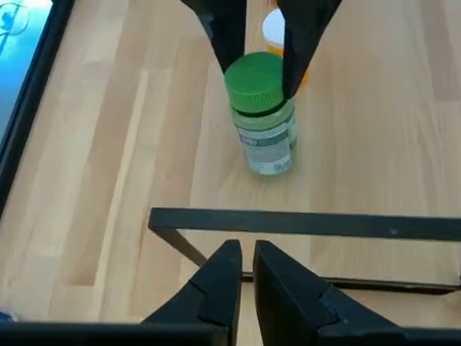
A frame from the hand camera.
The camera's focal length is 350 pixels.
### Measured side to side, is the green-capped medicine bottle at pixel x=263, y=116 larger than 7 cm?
nope

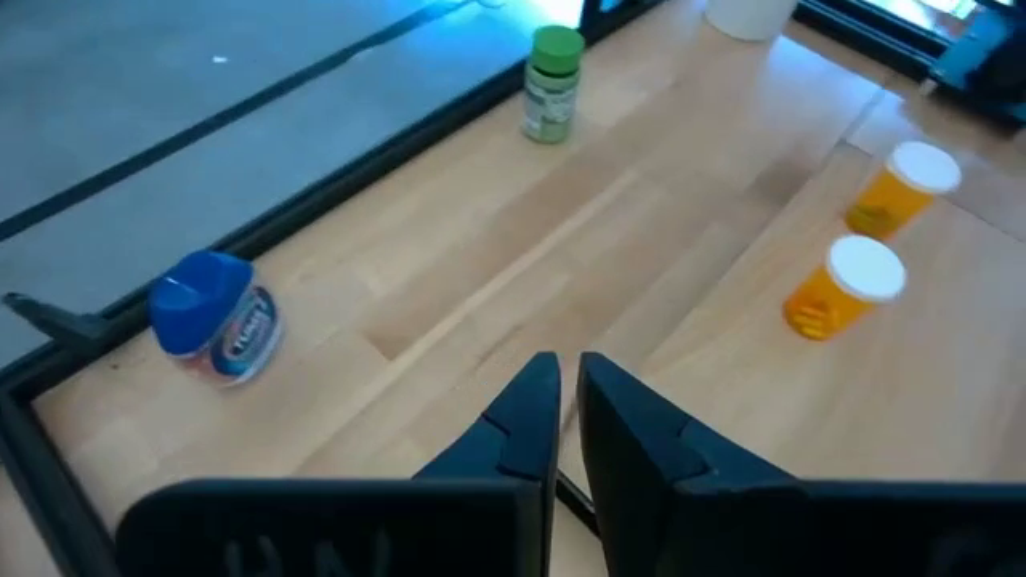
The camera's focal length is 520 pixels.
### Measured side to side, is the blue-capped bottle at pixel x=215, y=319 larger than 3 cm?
yep

